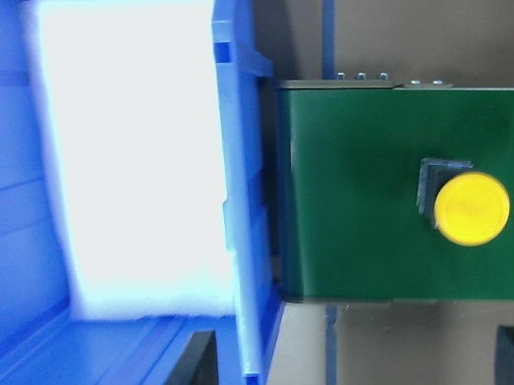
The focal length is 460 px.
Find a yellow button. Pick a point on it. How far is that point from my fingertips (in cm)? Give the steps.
Where the fingertips would meet: pixel (352, 340), depth ≈ 16.0 cm
Yellow button: pixel (473, 204), depth ≈ 24.8 cm
Forward = object depth - fingertip depth = 24.8 - 16.0 = 8.8 cm
Right of the fingertips ≈ 7.3 cm
Down from the fingertips ≈ -4.2 cm
Total distance = √(forward² + right² + down²) = √(8.8² + 7.3² + (-4.2)²) = 12.2 cm
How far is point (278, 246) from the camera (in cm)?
34.0
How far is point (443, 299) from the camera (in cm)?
30.6
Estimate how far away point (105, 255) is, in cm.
36.3
